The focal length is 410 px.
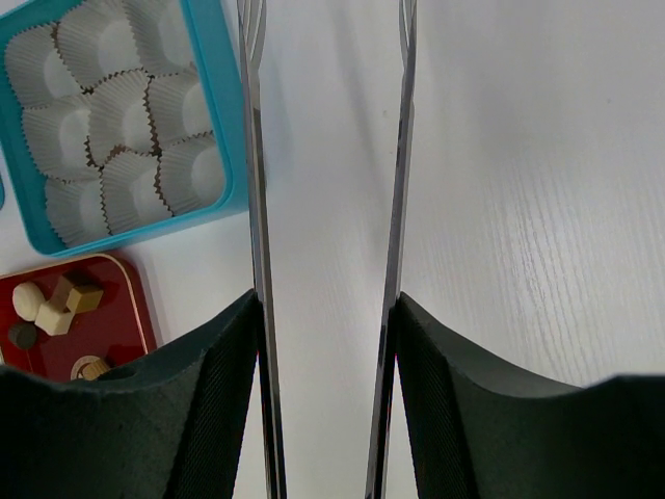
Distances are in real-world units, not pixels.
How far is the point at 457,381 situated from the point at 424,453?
0.098 feet

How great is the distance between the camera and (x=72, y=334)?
38.2cm

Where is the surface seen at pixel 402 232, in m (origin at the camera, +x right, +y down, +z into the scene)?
(0.049, -0.012, 0.294)

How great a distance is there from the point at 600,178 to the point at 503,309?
0.11 meters

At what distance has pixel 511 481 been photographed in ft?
0.18

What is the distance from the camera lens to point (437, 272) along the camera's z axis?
0.963ft

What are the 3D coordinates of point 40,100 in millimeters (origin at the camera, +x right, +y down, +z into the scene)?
(-249, -126, 340)

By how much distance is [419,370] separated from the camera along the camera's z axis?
0.10m

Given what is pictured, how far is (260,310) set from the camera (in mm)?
131

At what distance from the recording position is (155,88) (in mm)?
304

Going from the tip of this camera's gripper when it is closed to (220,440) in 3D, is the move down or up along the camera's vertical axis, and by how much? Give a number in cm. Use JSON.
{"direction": "down", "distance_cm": 2.3}

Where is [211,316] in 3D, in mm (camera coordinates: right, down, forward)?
(-104, 57, 344)

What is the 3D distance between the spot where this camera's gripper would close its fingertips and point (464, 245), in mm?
169

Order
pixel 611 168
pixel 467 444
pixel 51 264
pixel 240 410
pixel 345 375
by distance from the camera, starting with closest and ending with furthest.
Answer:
1. pixel 467 444
2. pixel 240 410
3. pixel 611 168
4. pixel 345 375
5. pixel 51 264

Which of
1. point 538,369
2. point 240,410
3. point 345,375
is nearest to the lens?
point 240,410

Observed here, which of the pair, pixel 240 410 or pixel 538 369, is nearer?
pixel 240 410

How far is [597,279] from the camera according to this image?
26.8 cm

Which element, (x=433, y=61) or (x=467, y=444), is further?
(x=433, y=61)

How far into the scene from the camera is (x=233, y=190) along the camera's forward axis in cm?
26.9

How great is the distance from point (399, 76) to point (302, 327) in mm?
201

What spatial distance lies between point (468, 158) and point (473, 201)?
0.097ft

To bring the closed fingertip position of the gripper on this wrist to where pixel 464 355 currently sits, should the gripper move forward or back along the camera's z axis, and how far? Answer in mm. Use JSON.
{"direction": "back", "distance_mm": 62}

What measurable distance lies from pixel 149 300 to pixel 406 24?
30.4cm

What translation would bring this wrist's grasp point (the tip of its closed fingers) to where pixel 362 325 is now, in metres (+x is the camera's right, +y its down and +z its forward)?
(0.024, 0.041, 0.163)

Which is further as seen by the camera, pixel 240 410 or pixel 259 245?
pixel 259 245

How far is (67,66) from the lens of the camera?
321 millimetres

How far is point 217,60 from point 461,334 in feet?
0.85
